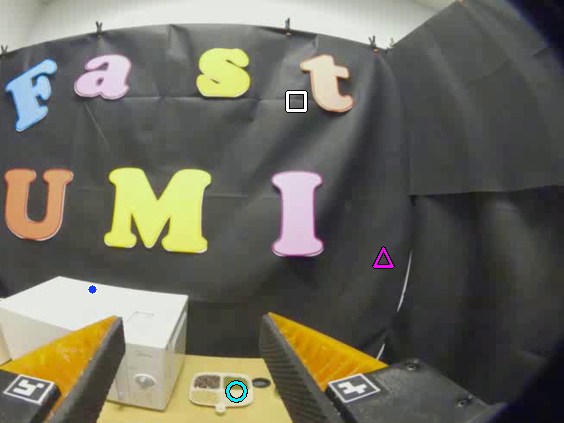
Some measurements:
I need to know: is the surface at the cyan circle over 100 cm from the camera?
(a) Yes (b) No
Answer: b
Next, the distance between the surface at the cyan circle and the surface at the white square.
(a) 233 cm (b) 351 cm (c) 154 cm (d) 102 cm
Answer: d
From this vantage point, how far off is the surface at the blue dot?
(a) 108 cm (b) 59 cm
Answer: b
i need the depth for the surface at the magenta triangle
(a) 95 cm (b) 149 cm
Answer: a
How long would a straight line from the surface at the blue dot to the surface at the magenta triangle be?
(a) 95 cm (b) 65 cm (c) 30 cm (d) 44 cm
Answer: a
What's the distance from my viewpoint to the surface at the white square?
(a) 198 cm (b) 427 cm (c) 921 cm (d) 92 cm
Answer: d
